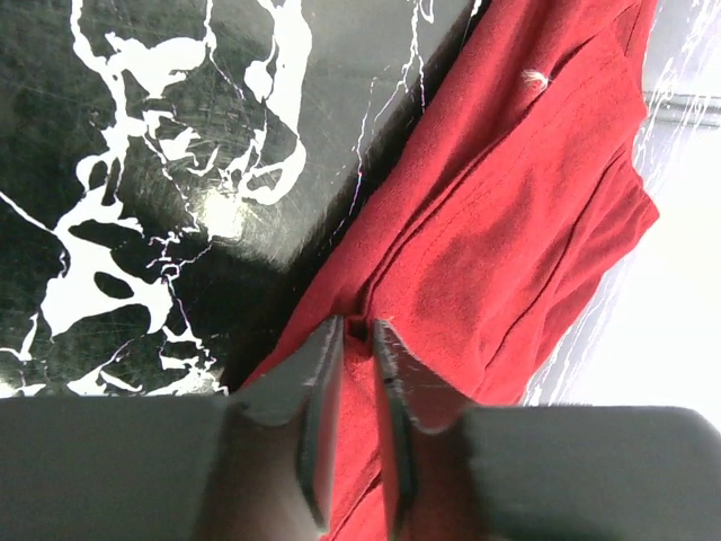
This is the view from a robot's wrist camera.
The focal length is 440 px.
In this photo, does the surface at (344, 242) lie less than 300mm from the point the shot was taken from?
yes
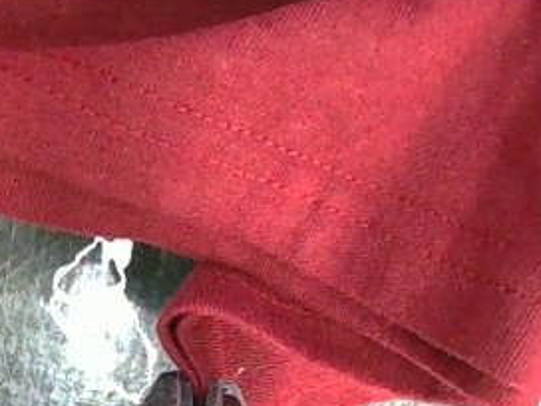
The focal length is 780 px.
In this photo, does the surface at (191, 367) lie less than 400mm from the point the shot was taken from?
yes
